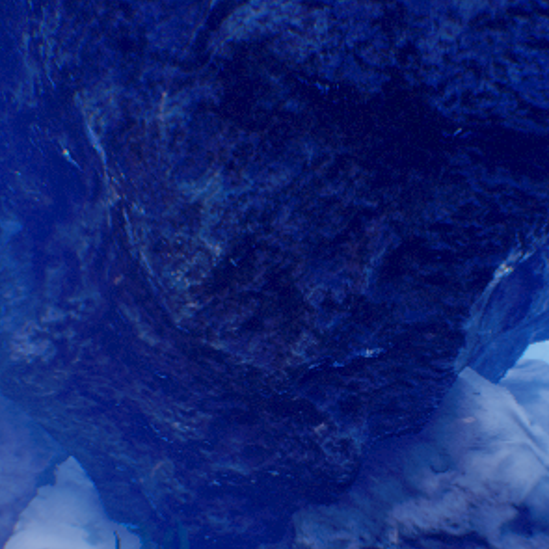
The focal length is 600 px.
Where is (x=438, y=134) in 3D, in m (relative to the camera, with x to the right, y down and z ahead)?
(1.00, -0.80, 3.71)

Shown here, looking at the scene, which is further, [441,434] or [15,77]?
[15,77]

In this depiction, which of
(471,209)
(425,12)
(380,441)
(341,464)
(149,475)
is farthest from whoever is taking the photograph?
(149,475)

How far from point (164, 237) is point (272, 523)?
10.0 ft

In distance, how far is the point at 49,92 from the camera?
16.1 feet

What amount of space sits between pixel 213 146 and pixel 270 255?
2.52 ft

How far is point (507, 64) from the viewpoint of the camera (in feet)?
11.7

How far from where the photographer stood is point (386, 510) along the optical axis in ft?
16.0

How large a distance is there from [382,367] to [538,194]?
5.46 ft

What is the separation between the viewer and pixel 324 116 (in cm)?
393

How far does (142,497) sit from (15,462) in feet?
4.17

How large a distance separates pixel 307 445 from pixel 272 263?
163 centimetres

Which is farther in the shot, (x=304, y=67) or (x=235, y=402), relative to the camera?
(x=235, y=402)

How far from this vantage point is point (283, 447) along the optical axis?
194 inches

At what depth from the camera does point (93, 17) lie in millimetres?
4359

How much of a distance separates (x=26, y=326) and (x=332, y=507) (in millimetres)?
3190

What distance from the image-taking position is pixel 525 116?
3621 mm

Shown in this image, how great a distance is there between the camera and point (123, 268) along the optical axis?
480cm

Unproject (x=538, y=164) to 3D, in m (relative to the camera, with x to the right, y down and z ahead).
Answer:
(1.70, -0.68, 3.83)

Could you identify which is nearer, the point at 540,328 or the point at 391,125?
the point at 391,125

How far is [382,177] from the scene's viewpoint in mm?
4014

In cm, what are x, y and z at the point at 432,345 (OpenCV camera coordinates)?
(123, 55, 445)

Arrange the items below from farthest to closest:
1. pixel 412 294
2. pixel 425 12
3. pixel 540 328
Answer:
pixel 540 328 > pixel 412 294 > pixel 425 12
